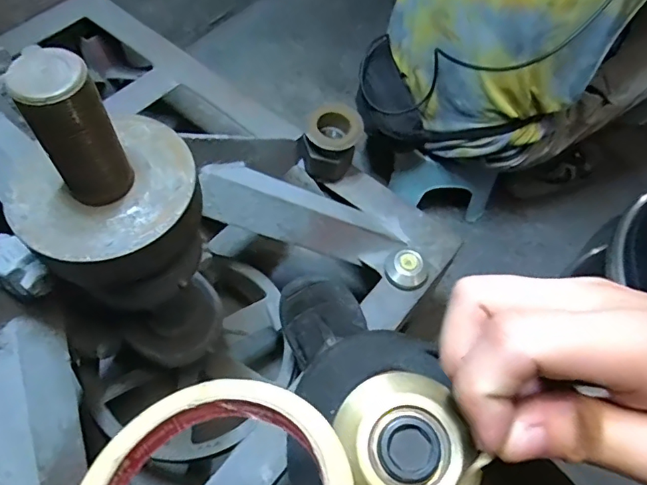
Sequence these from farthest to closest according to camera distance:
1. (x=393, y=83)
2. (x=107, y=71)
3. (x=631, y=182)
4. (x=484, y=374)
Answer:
(x=631, y=182)
(x=107, y=71)
(x=393, y=83)
(x=484, y=374)

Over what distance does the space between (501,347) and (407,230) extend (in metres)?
0.622

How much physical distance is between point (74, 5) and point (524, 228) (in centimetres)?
100.2

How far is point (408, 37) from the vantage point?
776mm

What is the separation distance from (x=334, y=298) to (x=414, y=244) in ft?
0.607

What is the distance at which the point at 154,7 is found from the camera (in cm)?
112.2

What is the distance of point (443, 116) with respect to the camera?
2.768ft

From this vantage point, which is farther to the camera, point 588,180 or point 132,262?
point 588,180

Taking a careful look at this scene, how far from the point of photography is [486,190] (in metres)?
1.068

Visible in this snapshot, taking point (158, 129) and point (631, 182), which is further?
point (631, 182)

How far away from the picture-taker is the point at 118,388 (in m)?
0.723

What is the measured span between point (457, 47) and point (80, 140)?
22.03 inches

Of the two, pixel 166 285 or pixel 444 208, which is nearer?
pixel 166 285

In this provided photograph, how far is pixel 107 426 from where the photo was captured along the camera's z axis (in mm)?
686

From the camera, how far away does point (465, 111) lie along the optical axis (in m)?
0.797

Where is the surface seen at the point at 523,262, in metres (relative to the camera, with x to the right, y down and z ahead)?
(0.440, 0.045, 1.095)

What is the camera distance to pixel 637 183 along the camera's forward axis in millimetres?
1206

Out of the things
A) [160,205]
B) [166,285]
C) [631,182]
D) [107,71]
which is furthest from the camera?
[631,182]

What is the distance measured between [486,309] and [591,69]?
0.653m

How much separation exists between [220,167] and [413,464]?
50.8 centimetres

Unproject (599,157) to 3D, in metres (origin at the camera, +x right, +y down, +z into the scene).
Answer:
(0.634, -0.194, 1.143)

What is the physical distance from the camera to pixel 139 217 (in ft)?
1.276

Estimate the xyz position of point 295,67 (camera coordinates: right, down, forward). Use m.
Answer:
(-0.072, -0.455, 1.291)
